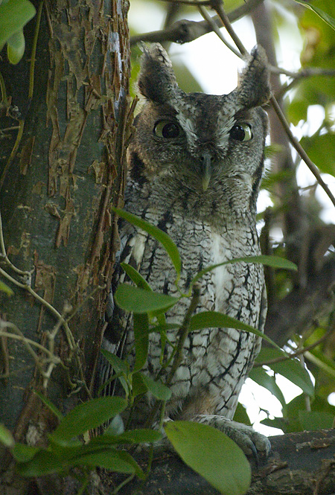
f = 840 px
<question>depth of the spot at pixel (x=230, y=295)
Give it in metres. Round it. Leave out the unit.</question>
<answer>0.42</answer>
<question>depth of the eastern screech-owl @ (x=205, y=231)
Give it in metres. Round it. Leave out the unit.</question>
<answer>0.42</answer>
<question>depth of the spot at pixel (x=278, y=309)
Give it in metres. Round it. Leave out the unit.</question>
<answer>0.50</answer>
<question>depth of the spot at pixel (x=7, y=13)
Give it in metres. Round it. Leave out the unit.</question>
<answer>0.28</answer>
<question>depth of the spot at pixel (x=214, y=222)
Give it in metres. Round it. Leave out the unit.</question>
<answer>0.43</answer>
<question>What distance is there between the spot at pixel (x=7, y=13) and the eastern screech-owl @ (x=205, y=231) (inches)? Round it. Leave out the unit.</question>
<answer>7</answer>
